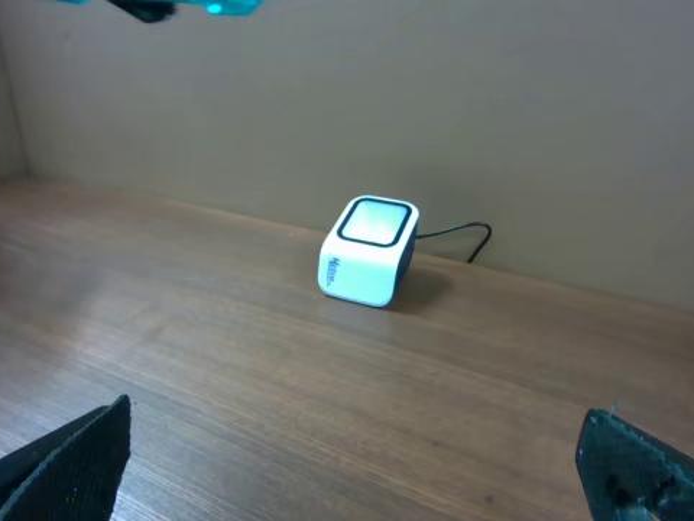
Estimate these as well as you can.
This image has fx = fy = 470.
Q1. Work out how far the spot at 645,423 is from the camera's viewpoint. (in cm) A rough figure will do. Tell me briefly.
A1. Close to 37 cm.

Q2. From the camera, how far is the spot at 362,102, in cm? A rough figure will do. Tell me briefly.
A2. Roughly 61 cm from the viewpoint.

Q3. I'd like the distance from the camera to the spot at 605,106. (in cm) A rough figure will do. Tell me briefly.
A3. About 50 cm.

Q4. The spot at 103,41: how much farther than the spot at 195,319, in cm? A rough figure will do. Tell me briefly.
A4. 28 cm more distance.

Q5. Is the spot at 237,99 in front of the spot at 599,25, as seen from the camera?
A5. No.

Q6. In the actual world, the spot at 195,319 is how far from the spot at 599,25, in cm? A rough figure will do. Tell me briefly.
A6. Somewhere around 51 cm.

